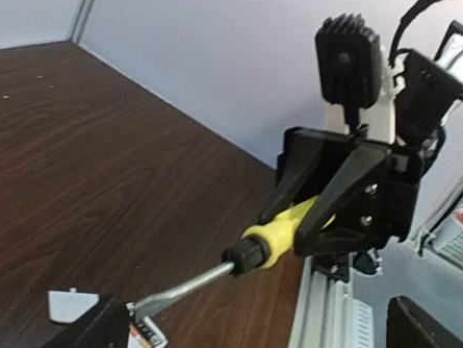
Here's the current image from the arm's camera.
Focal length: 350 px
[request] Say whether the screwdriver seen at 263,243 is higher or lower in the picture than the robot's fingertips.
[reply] higher
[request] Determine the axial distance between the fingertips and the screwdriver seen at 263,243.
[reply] 0.049m
